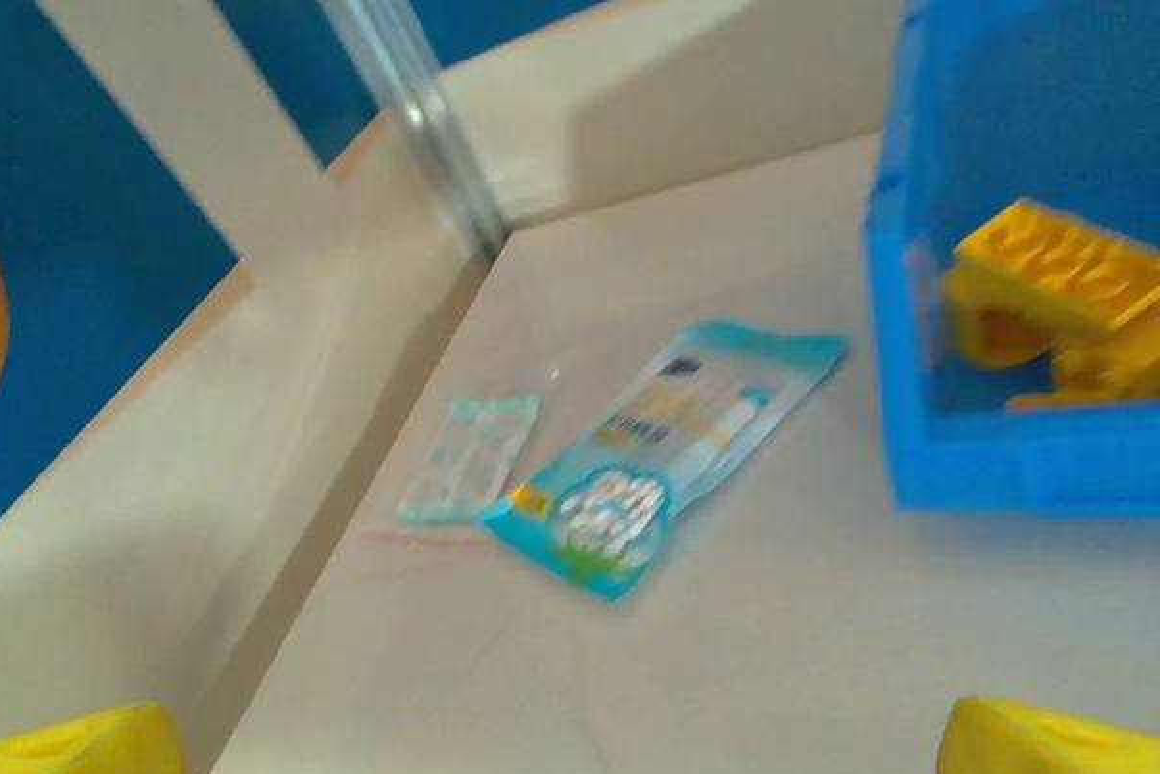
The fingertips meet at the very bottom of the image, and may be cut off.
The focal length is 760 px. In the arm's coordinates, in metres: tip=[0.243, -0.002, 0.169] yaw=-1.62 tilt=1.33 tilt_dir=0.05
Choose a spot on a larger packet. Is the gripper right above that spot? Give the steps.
Larger packet: pixel (671, 471)
Where the gripper would land: below the picture
Error right in the picture ≈ -0.004 m
Error up in the picture ≈ 0.202 m
Picture right, in the arm's axes = (cos(yaw), sin(yaw)) = (cos(-1.62), sin(-1.62)) = (-0.049, -0.999)
Picture up, in the arm's axes = (-sin(yaw), cos(yaw)) = (0.999, -0.049)
Move = error right × picture right + error up × picture up = -0.004 × (-0.049, -0.999) + 0.202 × (0.999, -0.049) = (0.202, -0.006) m
Target = tip + move = (0.243, -0.002) + (0.202, -0.006) = (0.445, -0.008) m
Distance to move = √(0.202² + (-0.006)²) = 0.202 m
Lined up (within 0.02 m)? 0.202 ≥ 0.02, so no
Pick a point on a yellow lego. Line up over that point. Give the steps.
Yellow lego: pixel (1055, 269)
Where the gripper would land: below the picture
Error right in the picture ≈ 0.152 m
Error up in the picture ≈ 0.201 m
Picture right, in the arm's axes = (cos(yaw), sin(yaw)) = (cos(-1.62), sin(-1.62)) = (-0.049, -0.999)
Picture up, in the arm's axes = (-sin(yaw), cos(yaw)) = (0.999, -0.049)
Move = error right × picture right + error up × picture up = 0.152 × (-0.049, -0.999) + 0.201 × (0.999, -0.049) = (0.193, -0.162) m
Target = tip + move = (0.243, -0.002) + (0.193, -0.162) = (0.436, -0.164) m
Distance to move = √(0.193² + (-0.162)²) = 0.252 m
Lined up already (within 0.02 m)? 0.252 ≥ 0.02, so no
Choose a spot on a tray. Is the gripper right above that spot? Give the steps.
Tray: pixel (1007, 471)
Where the gripper would land: below the picture
Error right in the picture ≈ 0.102 m
Error up in the picture ≈ 0.122 m
Picture right, in the arm's axes = (cos(yaw), sin(yaw)) = (cos(-1.62), sin(-1.62)) = (-0.049, -0.999)
Picture up, in the arm's axes = (-sin(yaw), cos(yaw)) = (0.999, -0.049)
Move = error right × picture right + error up × picture up = 0.102 × (-0.049, -0.999) + 0.122 × (0.999, -0.049) = (0.117, -0.108) m
Target = tip + move = (0.243, -0.002) + (0.117, -0.108) = (0.360, -0.110) m
Distance to move = √(0.117² + (-0.108)²) = 0.159 m
Lined up (within 0.02 m)? 0.159 ≥ 0.02, so no
